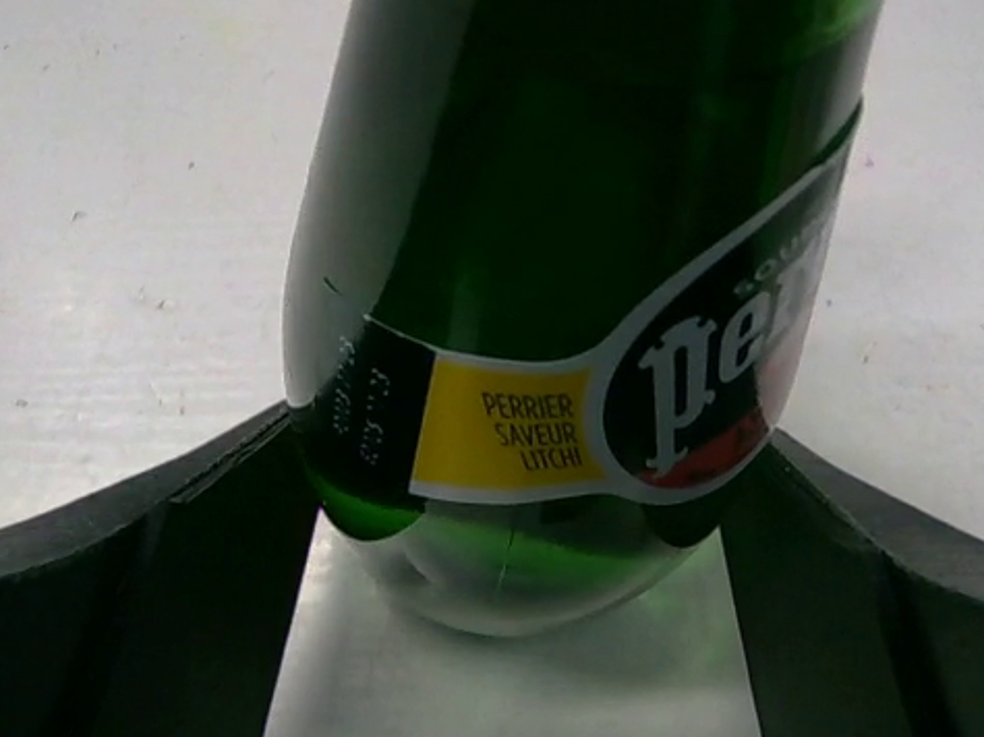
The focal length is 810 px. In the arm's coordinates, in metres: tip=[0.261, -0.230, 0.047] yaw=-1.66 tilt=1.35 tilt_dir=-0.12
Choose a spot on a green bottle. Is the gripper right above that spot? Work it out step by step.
Green bottle: pixel (593, 108)
Going straight down, the gripper lands at: (519, 416)
Gap right in the image ≈ -0.003 m
Gap up in the image ≈ -0.003 m
Image right, in the arm's axes = (cos(yaw), sin(yaw)) = (cos(-1.66), sin(-1.66)) = (-0.089, -0.996)
Image up, in the arm's axes = (-sin(yaw), cos(yaw)) = (0.996, -0.089)
Move = gap right × image right + gap up × image up = -0.003 × (-0.089, -0.996) + (-0.003) × (0.996, -0.089) = (-0.003, 0.003) m
Target = tip + move = (0.261, -0.230) + (-0.003, 0.003) = (0.258, -0.227) m
Distance to move = √((-0.003)² + 0.003²) = 0.004 m
Lined up (within 0.02 m)? 0.004 < 0.02, so yes
